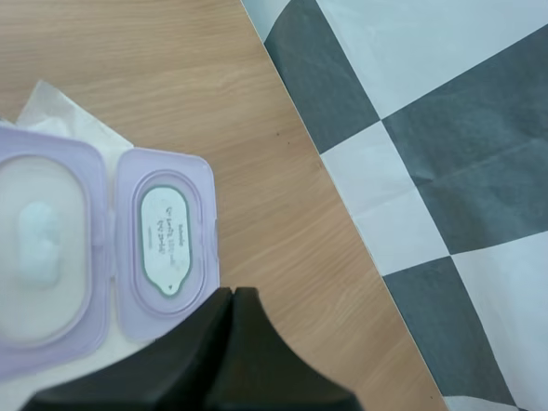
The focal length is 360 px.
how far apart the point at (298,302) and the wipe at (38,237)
Approx. 9 inches
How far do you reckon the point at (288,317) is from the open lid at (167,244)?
Approx. 6 inches
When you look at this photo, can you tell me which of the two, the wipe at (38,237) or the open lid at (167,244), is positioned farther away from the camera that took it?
The open lid
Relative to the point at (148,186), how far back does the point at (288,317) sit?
Approx. 4 inches
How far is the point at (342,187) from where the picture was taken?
Approx. 16 inches
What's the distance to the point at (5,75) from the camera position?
Approx. 10 inches
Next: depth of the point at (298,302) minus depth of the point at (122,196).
Approx. 5 inches
